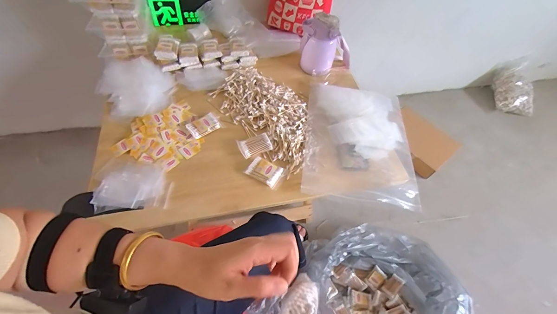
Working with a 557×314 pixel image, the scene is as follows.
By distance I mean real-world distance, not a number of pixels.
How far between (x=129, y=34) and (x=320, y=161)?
2.187 feet

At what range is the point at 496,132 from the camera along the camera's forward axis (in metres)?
1.510

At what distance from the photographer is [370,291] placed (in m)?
0.938

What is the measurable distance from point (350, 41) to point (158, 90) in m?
1.018

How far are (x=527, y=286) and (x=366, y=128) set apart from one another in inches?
39.82

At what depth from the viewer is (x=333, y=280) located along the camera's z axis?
97.7 centimetres

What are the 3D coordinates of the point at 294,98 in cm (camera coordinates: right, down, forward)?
(4.8, -17.1, 76.2)

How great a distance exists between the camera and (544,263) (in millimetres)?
1120

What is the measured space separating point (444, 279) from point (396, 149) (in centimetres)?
62.7

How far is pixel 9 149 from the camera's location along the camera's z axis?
1.169 metres

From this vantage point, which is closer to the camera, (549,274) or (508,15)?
(549,274)

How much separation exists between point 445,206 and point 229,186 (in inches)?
43.97

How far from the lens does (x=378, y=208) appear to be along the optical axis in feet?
3.885

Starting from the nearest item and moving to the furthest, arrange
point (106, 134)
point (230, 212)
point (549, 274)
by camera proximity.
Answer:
point (230, 212) < point (106, 134) < point (549, 274)

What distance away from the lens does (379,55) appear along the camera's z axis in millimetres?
1420

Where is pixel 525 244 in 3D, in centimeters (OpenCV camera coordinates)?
(110.4, 38.9, 116.7)

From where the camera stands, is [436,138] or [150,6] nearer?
[150,6]

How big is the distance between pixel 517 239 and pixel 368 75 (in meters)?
1.054

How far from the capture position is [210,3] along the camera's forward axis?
2.823 feet

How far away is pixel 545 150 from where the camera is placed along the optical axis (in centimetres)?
147.4

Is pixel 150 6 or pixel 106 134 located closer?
pixel 106 134

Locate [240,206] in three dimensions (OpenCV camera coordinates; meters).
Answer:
(-0.086, 0.113, 0.592)

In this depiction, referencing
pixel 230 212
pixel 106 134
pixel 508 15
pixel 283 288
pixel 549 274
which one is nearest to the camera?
pixel 283 288
